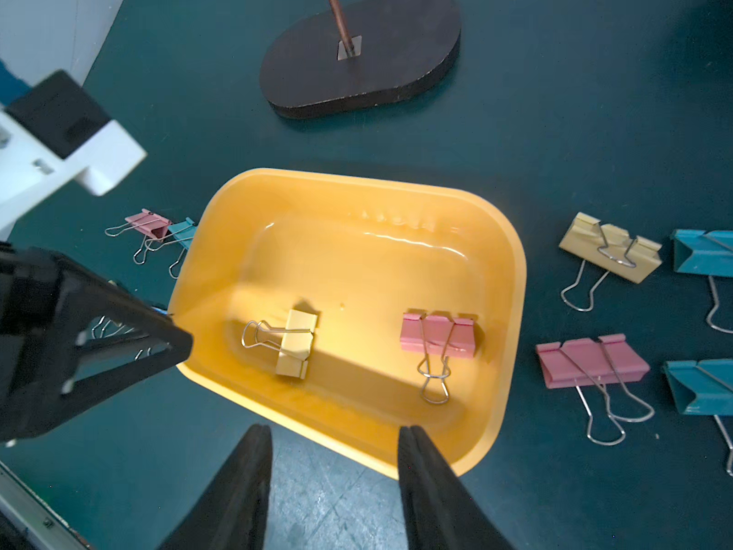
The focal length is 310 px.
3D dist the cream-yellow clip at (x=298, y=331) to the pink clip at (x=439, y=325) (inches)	4.6
